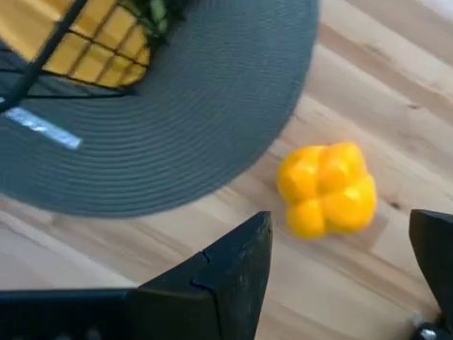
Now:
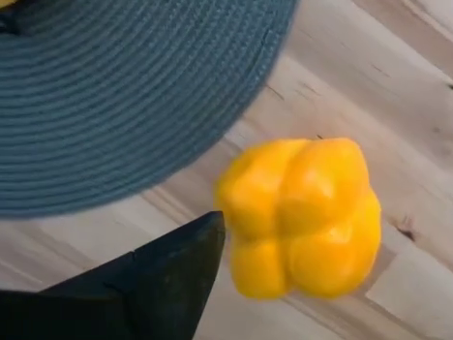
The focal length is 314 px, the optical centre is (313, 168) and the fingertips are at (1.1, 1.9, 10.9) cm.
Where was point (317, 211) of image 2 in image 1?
[339, 179]
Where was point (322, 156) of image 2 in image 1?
[340, 150]
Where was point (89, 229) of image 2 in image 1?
[179, 220]
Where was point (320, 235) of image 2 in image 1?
[342, 193]
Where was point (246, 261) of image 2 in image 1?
[301, 213]
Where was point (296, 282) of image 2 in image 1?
[331, 222]
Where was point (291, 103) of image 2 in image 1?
[312, 125]
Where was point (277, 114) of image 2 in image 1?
[302, 133]
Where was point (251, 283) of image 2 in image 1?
[305, 226]
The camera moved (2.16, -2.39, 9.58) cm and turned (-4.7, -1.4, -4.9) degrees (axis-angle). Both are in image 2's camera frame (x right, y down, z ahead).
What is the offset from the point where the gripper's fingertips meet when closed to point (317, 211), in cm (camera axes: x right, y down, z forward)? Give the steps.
Same point in image 1: (339, 179)
Lens distortion: small
With the camera's turn undone = (339, 179) rotated by (4.7, 1.4, 4.9) degrees = (347, 156)
Parallax in y = 156 − 211 = -55 px
Pixels from centre = 156 − 168 = -12 px
Depth = (focal length × move down − pixels from centre × move ahead) ÷ parallax = (314 × (-2.39) − (-12) × 9.58) ÷ (-55) = (-750.46 − (-114.96)) ÷ (-55) = -635.5 ÷ (-55) = 11.6 cm
Right of the camera = (x − centre x) × depth ÷ focal length = (317 − 313) × 11.6 ÷ 314 = 0.1 cm
Down from the camera = (y − centre y) × depth ÷ focal length = (211 − 168) × 11.6 ÷ 314 = 1.6 cm
Offset = (right, down, depth) − fingertips = (0.1, 1.6, 11.6) − (1.1, 1.9, 10.9) = (-1.0, -0.3, 0.7) cm
If I closed now, would that point be between the fingertips? maybe
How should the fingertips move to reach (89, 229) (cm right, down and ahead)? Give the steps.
Same point in image 1: (179, 220)
Lens distortion: small
With the camera's turn undone = (179, 220) rotated by (4.7, 1.4, 4.9) degrees = (186, 182)
Parallax in x = 186 − 89 = 97 px
Pixels from centre = 186 − 313 = -127 px
Depth = (focal length × move right − pixels from centre × move ahead) ÷ parallax = (314 × 2.16 − (-127) × 9.58) ÷ 97 = (678.24 − (-1216.66)) ÷ 97 = 1894.9 ÷ 97 = 19.5 cm
Right of the camera ≈ -14.1 cm
Down from the camera ≈ 3.8 cm
Offset = (right, down, depth) − fingertips = (-14.1, 3.8, 19.5) − (1.1, 1.9, 10.9) = (-15.2, 1.9, 8.6) cm
If I closed now, would that point be between the fingertips? no
